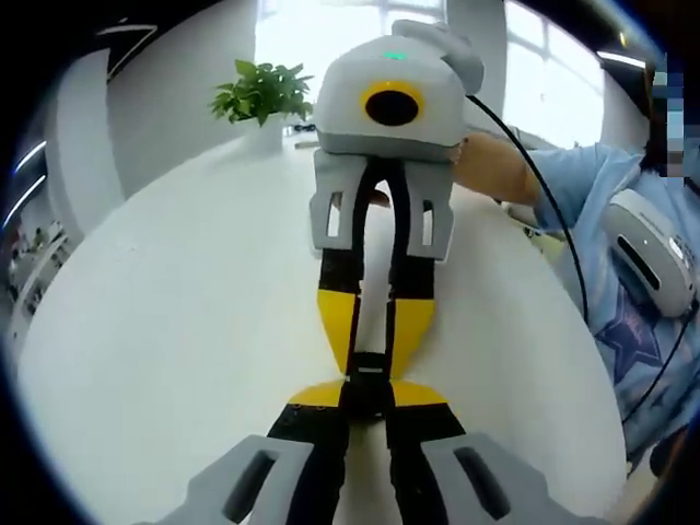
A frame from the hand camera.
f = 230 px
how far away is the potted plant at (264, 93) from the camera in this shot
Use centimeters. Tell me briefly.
In this image, the depth of the potted plant at (264, 93) is roughly 49.5 centimeters.
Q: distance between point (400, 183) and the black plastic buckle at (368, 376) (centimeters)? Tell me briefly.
Straight-line distance, point (400, 183) to the black plastic buckle at (368, 376): 10.6 centimeters.
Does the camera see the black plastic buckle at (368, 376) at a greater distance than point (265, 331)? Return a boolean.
false
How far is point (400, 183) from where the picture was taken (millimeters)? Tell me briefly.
From the lens, point (400, 183) is about 121 millimeters away.
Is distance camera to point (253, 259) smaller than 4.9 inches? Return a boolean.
false
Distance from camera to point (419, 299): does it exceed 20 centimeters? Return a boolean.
false
